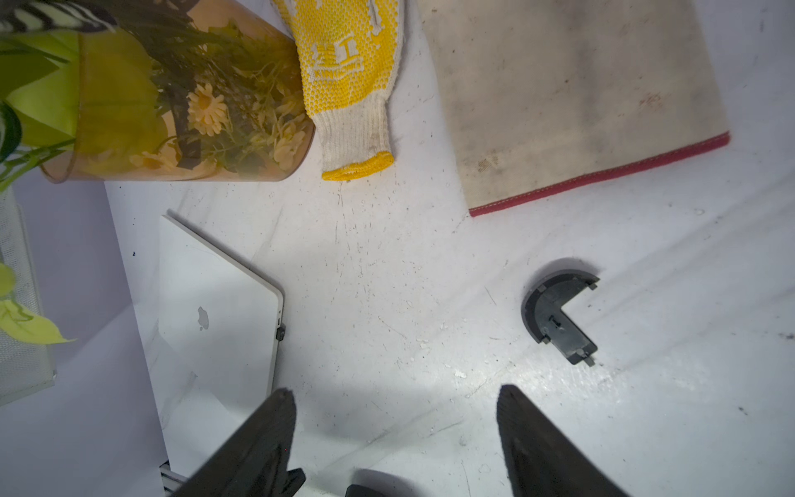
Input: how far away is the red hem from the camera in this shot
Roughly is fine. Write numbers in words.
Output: One hundred thirty-eight millimetres.
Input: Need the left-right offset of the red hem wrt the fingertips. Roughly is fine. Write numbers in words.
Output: One hundred fifty-three millimetres to the right.
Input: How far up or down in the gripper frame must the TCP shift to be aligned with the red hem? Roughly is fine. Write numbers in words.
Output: Sixty-five millimetres up.
